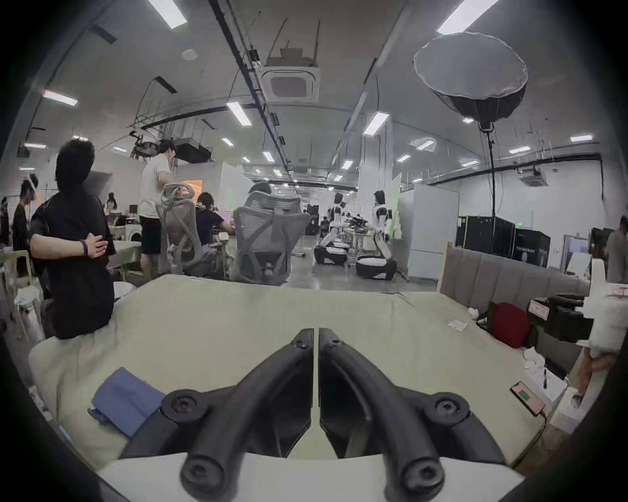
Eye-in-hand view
**Find the depth of the spot at (371,169). I need it in m.**
5.57 m

**How far into the scene is the spot at (328,277), counting from the camera in m?**
3.06 m

**When you look at this picture and think about how far things are from the camera, which would you say is nearer, the spot at (262,106) or the spot at (251,129)?**
The spot at (262,106)

**Depth to the spot at (373,163), please. I need it in m.**
5.52 m

**From the camera, how far is the spot at (472,236) in m?**
3.26 m

**Please give distance of the spot at (371,169) from the spot at (262,106). I need it in m.**
3.82 m

**What distance is the spot at (393,216) from the camera at in m?**
3.56 m

